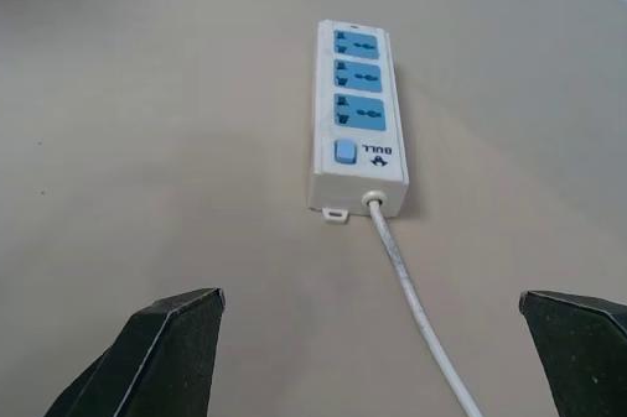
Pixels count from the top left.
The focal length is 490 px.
The true width of the strip at column 353, row 121 is 6.0 cm.
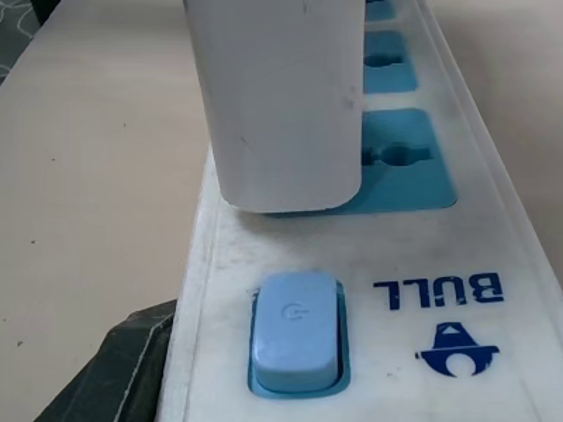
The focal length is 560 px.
The true width of the blue switch at column 292, row 331 is 1.1 cm.
